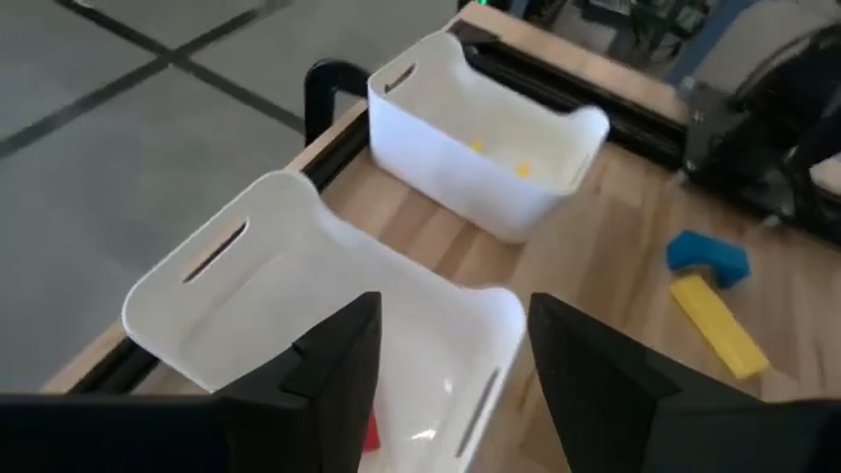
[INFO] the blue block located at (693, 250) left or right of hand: Right.
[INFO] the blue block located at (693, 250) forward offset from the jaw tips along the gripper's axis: 0.270 m.
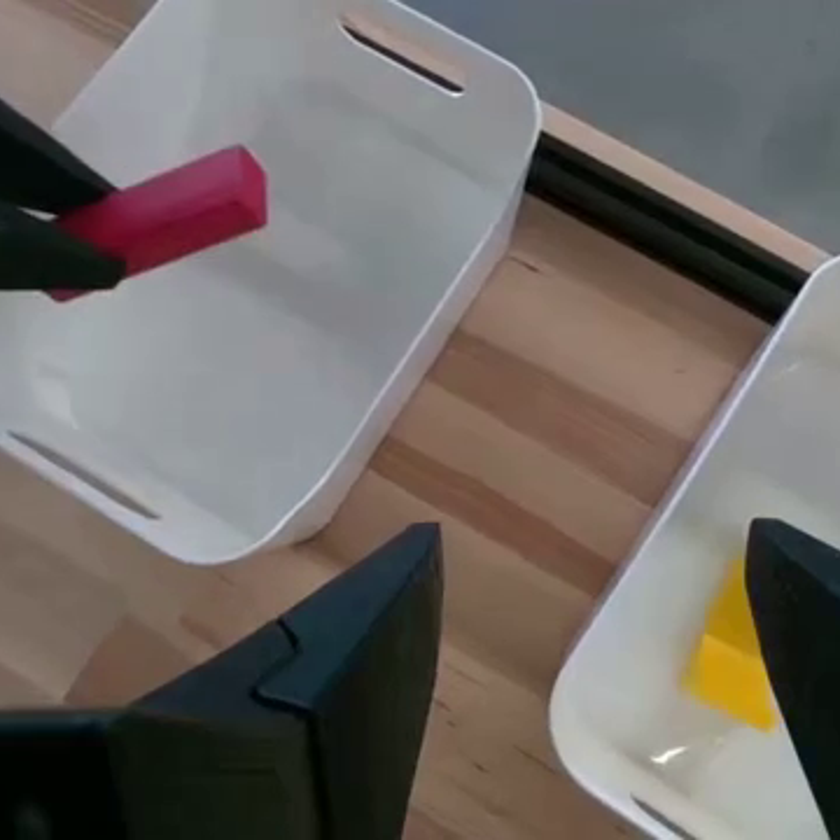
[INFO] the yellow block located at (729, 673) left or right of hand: Right.
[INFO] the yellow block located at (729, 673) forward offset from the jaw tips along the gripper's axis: 0.135 m.
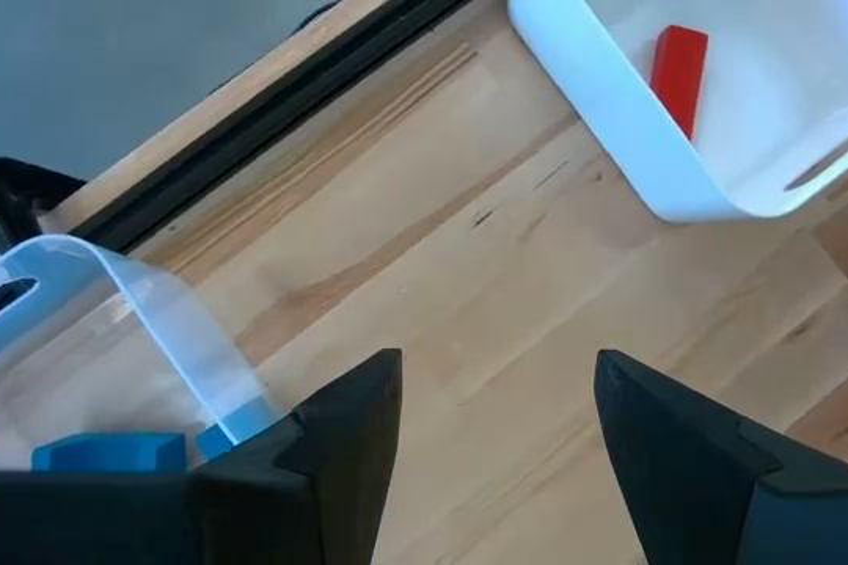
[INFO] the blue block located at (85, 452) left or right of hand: Left.
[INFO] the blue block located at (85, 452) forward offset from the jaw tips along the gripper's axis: 0.118 m.
